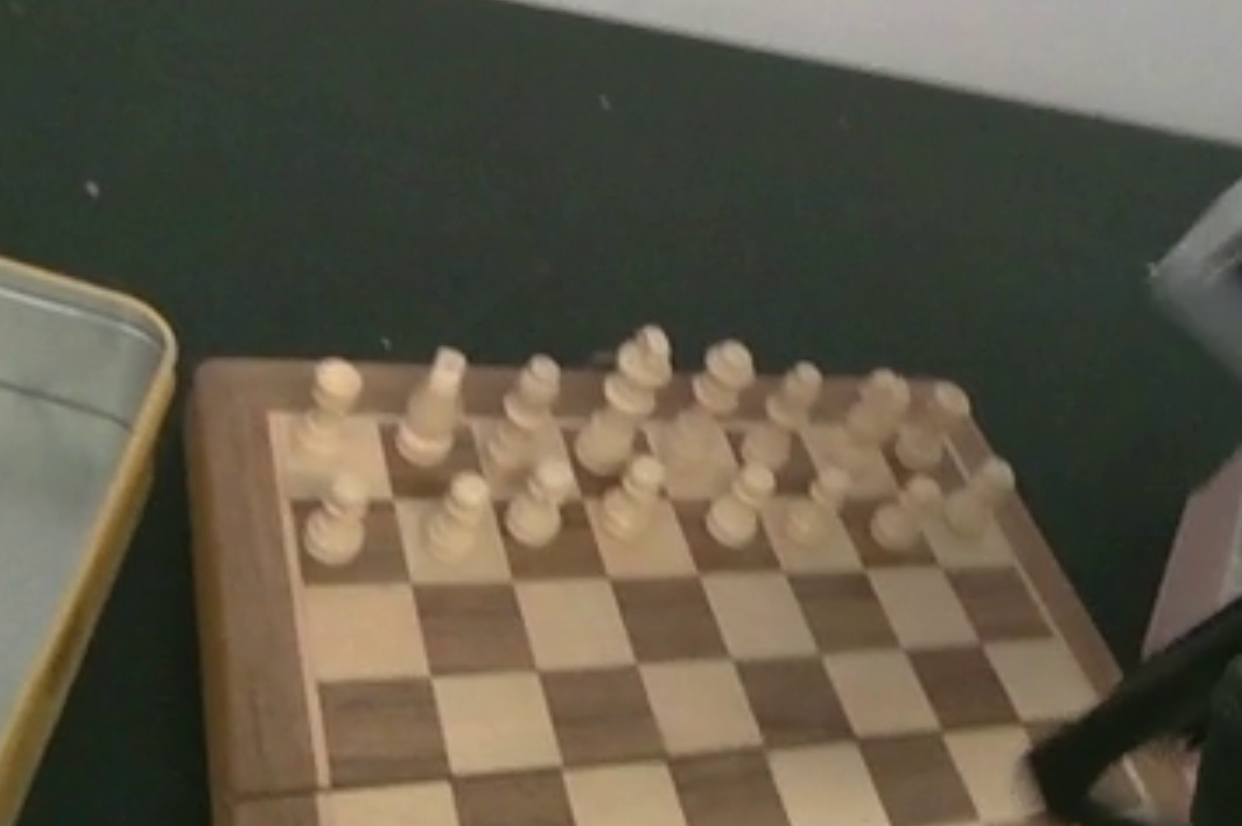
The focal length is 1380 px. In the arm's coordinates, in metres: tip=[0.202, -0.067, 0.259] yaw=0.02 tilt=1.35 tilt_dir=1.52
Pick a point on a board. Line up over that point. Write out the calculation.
Board: pixel (551, 796)
Spot straight below the gripper: below the picture
Offset right in the picture ≈ 0.072 m
Offset up in the picture ≈ 0.135 m
Picture right, in the arm's axes = (cos(yaw), sin(yaw)) = (cos(0.02), sin(0.02)) = (1.000, 0.020)
Picture up, in the arm's axes = (-sin(yaw), cos(yaw)) = (-0.020, 1.000)
Move = offset right × picture right + offset up × picture up = 0.072 × (1.000, 0.020) + 0.135 × (-0.020, 1.000) = (0.069, 0.136) m
Target = tip + move = (0.202, -0.067) + (0.069, 0.136) = (0.271, 0.069) m
Distance to move = √(0.069² + 0.136²) = 0.153 m
Lined up before moving (within 0.02 m)? 0.153 ≥ 0.02, so no
